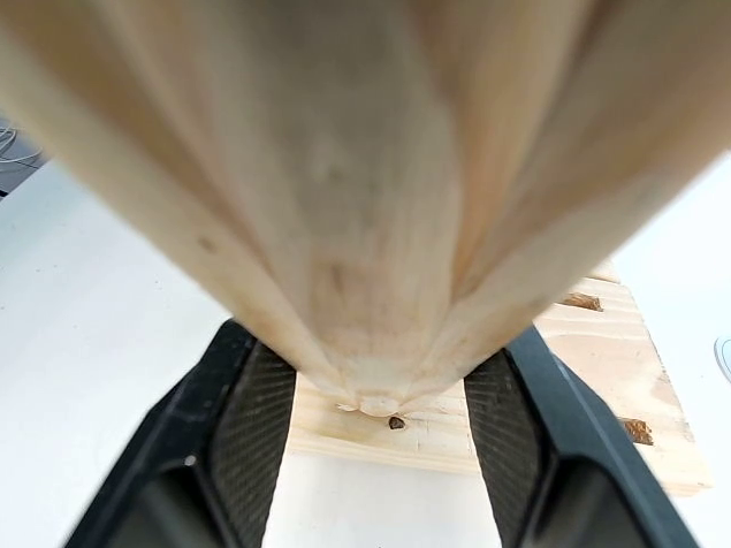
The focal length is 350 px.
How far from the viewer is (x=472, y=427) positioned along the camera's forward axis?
81mm

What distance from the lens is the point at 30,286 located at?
219 mm

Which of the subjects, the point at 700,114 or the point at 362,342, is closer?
the point at 700,114

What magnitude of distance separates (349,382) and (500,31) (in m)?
0.07

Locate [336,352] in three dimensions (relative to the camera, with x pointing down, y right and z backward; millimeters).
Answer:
(14, -5, -64)

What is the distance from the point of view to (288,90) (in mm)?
33

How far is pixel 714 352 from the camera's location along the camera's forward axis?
25.7 centimetres

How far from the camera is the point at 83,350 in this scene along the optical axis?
0.20 m

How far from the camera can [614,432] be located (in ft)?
0.18

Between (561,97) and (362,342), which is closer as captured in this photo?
(561,97)

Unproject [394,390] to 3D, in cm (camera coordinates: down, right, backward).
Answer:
(2.7, 0.7, -7.9)

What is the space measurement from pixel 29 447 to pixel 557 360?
0.785 ft

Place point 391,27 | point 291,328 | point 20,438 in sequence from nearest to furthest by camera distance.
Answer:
1. point 391,27
2. point 291,328
3. point 20,438

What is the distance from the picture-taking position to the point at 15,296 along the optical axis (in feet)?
0.70

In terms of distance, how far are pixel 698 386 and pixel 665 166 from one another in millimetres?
301

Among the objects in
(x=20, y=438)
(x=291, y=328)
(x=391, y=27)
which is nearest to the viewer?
(x=391, y=27)

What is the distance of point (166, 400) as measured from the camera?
0.06 metres

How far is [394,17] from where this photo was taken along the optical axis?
0.095ft

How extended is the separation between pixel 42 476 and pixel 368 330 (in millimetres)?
210

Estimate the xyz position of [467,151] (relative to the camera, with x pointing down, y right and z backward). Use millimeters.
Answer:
(-13, 11, -36)

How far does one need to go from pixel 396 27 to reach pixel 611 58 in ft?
0.06
